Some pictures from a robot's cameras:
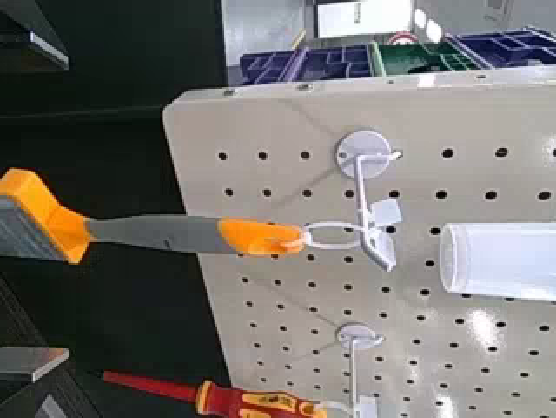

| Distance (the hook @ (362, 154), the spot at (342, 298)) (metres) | 0.13 |
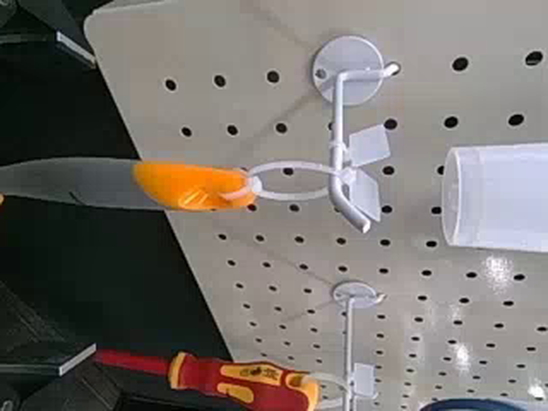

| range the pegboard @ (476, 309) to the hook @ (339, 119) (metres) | 0.21 |
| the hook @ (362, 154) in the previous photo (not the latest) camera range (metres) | 0.24 |
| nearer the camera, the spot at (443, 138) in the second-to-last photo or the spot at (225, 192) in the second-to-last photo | spot at (443, 138) in the second-to-last photo |
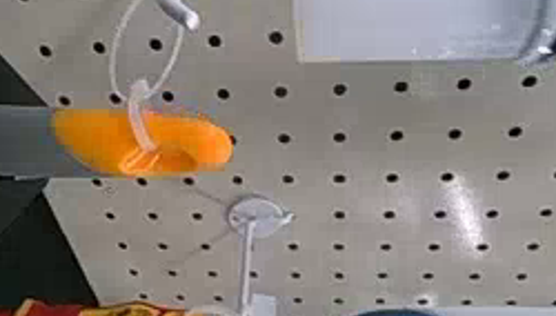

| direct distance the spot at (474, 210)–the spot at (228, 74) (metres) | 0.16 |
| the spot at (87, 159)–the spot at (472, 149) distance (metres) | 0.20 |
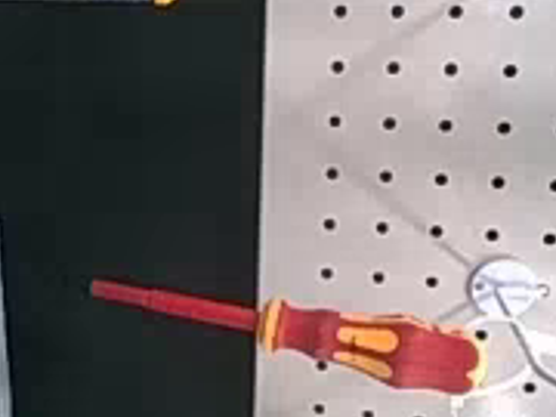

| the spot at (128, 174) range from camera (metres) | 0.41 |
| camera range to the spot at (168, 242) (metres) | 0.41 |
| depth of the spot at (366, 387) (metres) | 0.40 |
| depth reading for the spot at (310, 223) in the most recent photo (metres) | 0.38 |
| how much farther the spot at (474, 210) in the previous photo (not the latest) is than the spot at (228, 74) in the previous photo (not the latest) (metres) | 0.05 |
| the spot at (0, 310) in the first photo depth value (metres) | 0.41 |
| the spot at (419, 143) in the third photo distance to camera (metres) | 0.26 |
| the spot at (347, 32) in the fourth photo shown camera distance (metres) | 0.36 |
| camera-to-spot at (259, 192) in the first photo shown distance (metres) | 0.27 |
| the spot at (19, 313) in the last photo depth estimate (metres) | 0.44 |
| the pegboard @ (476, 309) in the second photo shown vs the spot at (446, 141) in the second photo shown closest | spot at (446, 141) in the second photo shown |
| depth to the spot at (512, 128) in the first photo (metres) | 0.22 |
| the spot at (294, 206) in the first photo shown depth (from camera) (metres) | 0.27 |
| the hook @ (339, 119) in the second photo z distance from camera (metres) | 0.14 |
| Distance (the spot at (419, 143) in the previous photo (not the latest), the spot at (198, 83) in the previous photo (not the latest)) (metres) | 0.12 |
